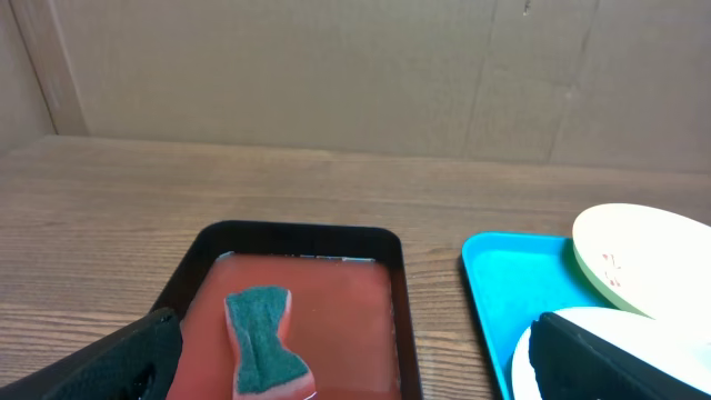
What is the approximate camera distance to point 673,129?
585 mm

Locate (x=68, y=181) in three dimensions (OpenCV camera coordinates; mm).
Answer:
(-395, -27, 489)

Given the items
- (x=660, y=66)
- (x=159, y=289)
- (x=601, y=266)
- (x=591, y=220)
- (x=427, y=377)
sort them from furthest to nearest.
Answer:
(x=660, y=66)
(x=591, y=220)
(x=601, y=266)
(x=159, y=289)
(x=427, y=377)

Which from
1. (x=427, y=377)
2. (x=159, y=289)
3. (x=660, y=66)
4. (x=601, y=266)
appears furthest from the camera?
(x=660, y=66)

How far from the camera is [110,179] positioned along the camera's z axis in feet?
1.642

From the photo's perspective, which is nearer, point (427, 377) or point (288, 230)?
point (427, 377)

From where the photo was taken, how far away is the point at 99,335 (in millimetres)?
281

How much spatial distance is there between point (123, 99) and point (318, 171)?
1.182 feet

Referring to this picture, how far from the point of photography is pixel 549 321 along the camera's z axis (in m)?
0.088

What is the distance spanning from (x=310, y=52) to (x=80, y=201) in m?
0.372

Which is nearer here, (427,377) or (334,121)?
(427,377)

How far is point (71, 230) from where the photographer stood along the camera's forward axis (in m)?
0.395

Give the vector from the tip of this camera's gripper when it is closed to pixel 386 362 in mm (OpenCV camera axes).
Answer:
(23, 87, 175)

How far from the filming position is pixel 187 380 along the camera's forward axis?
0.813ft

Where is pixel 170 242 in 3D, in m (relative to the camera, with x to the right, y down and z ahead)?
(-0.200, 0.044, 0.384)

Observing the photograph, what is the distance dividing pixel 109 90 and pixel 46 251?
1.138 ft

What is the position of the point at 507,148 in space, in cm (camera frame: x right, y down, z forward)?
(25.6, -9.0, 61.4)

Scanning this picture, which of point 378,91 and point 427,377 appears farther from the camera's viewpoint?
point 378,91

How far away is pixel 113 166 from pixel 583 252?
623 mm

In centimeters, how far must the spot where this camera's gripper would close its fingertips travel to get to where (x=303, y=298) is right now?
23.6

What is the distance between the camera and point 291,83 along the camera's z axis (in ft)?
1.891

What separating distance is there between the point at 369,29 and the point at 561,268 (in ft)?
1.346

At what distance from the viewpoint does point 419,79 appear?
0.565 m

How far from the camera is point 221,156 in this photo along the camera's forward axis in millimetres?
586

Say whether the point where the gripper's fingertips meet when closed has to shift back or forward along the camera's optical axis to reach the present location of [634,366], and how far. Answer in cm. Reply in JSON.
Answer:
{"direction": "back", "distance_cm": 3.0}

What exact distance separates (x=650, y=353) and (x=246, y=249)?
14.11 inches

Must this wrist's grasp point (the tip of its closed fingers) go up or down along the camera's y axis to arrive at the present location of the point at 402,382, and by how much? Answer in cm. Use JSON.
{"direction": "down", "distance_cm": 9.5}
